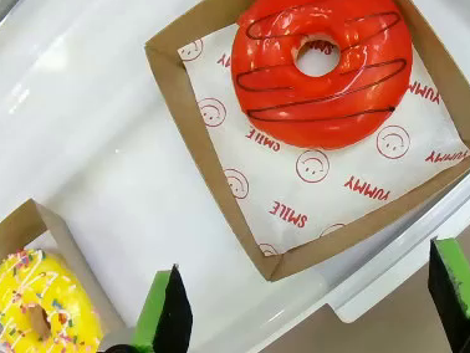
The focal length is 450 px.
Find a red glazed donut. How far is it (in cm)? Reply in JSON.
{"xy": [330, 111], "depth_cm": 20.9}
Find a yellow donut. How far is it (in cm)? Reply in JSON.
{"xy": [31, 279], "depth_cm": 22.3}
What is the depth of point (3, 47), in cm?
28.8
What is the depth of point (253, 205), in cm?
23.4
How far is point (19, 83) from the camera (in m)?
0.279
